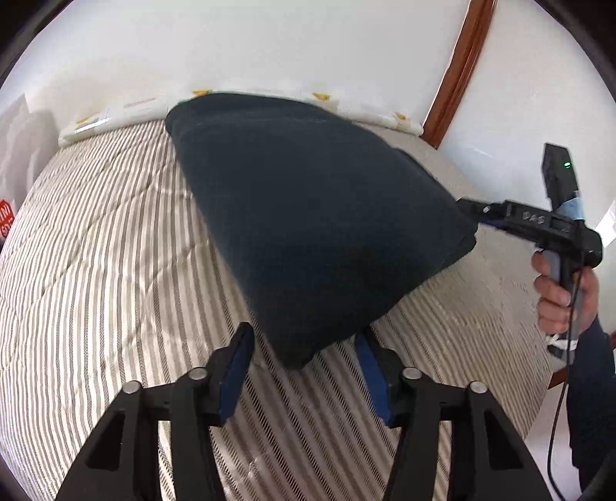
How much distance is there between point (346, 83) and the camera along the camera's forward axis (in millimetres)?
437

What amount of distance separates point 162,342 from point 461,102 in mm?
884

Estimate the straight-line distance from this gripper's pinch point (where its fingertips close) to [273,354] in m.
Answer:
0.029

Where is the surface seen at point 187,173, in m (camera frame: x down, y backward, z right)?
(-0.073, -0.156, -0.090)

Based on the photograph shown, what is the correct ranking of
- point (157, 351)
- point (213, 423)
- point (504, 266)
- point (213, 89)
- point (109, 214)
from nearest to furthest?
1. point (213, 423)
2. point (157, 351)
3. point (109, 214)
4. point (504, 266)
5. point (213, 89)

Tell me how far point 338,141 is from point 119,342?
0.750 feet

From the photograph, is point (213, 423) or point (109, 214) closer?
point (213, 423)

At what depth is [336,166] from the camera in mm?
158

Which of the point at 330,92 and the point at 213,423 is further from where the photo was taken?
the point at 330,92

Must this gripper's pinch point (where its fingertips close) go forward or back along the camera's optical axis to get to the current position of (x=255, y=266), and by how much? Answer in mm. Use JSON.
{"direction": "back", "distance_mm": 23}

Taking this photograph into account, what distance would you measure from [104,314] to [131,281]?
34 millimetres

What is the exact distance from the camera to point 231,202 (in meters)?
0.127

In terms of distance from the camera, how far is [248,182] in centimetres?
13.5

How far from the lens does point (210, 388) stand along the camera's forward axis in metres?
0.069

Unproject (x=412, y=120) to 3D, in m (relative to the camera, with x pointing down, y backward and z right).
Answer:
(-0.420, -0.532, 0.304)

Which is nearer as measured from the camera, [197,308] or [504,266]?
[197,308]

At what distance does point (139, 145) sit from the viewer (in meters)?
0.254

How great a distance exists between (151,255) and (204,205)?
7.1cm

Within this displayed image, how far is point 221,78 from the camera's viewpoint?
33.6 cm

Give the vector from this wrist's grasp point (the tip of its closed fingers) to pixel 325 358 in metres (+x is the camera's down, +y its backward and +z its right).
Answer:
(0.023, -0.014, 0.013)

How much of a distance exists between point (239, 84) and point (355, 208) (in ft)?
1.422

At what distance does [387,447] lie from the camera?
11.3 cm

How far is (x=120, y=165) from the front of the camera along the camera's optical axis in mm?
218

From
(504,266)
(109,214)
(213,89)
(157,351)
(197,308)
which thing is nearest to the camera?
(157,351)

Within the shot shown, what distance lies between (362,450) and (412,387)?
0.276 ft

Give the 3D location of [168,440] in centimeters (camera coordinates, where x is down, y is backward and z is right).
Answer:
(9.7, -9.1, -7.7)

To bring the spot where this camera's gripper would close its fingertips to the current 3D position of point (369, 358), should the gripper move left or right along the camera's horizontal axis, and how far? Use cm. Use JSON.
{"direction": "right", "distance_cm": 2.7}
